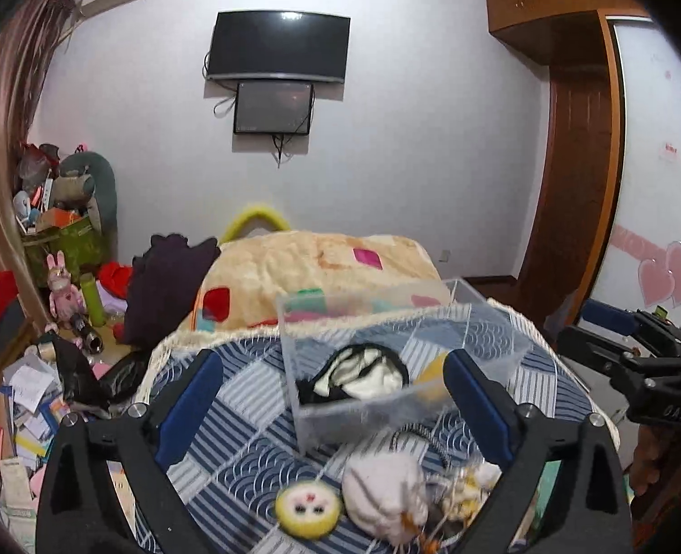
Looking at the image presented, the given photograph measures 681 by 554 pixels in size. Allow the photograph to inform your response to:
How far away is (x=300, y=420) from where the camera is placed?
0.589 ft

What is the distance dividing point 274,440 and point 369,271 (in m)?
0.581

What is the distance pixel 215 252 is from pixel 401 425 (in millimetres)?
718

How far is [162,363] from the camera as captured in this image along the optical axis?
0.299 m

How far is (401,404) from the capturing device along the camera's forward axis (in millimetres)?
208

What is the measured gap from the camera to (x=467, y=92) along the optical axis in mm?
1394

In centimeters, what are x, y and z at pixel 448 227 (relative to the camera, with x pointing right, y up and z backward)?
(75.2, 34.2, -181.2)

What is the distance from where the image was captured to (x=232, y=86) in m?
1.116

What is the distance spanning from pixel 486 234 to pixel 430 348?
1919 mm

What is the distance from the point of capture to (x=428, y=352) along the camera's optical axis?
0.339m

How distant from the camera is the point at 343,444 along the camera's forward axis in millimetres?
225

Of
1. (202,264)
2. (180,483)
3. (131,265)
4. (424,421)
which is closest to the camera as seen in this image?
(180,483)

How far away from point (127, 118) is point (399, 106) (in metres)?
1.569

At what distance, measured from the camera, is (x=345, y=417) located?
19.4 centimetres

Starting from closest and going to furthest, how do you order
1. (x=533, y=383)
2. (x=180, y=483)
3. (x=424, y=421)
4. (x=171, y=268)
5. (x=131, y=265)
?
(x=180, y=483) < (x=424, y=421) < (x=533, y=383) < (x=171, y=268) < (x=131, y=265)

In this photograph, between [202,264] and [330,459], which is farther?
[202,264]

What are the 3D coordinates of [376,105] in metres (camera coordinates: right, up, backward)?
(0.207, 0.965, -1.345)

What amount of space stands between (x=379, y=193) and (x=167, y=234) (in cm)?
128.5

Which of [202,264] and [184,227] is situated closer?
[202,264]

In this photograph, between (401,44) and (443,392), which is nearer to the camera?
(443,392)

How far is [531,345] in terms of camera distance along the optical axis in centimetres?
24.3

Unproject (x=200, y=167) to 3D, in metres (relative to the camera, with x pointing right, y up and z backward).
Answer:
(-0.750, 0.588, -1.274)

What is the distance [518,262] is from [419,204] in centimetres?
120.6
